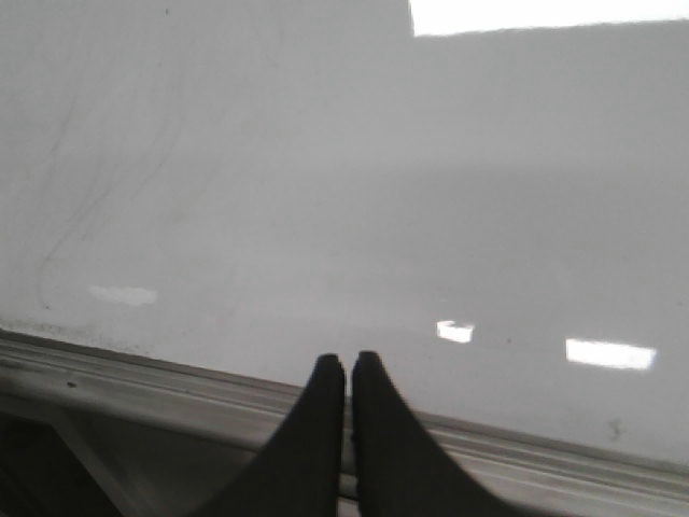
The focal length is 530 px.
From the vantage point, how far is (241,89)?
178 mm

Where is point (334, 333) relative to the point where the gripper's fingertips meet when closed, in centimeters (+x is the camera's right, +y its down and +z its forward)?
(-0.5, -0.4, 5.1)

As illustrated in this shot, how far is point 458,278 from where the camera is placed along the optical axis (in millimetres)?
159

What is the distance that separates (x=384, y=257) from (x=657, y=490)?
0.324ft

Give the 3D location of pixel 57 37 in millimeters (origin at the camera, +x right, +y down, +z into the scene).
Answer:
(-107, -77, 195)

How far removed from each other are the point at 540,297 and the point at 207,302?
106mm

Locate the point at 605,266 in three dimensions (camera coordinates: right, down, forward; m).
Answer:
(0.073, 0.005, 0.151)

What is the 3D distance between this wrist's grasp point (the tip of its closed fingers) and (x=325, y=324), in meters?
0.053

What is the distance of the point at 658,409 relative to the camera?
147 mm

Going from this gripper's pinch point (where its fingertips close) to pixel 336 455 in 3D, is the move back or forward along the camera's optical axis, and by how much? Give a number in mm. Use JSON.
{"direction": "back", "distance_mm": 38}

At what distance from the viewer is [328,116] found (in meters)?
0.170

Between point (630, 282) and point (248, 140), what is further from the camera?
point (248, 140)

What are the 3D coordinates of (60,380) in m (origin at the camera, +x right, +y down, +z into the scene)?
(-0.098, 0.045, 0.180)

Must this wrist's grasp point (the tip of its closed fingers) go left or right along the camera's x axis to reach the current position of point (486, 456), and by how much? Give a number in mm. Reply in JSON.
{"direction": "right", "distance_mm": 39}

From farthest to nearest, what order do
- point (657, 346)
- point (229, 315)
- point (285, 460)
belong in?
1. point (229, 315)
2. point (657, 346)
3. point (285, 460)

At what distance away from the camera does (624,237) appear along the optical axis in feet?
0.494

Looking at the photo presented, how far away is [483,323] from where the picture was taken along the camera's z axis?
0.517 ft

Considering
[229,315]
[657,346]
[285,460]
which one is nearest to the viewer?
[285,460]

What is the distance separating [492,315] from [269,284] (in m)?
0.071

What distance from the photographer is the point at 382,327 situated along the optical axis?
0.165 m

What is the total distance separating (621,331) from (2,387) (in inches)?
7.94

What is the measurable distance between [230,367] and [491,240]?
0.093 m

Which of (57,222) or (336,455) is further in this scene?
(57,222)

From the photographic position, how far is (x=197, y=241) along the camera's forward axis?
180 mm

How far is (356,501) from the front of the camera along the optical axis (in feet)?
0.327

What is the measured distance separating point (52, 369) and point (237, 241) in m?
0.078

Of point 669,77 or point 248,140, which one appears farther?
point 248,140
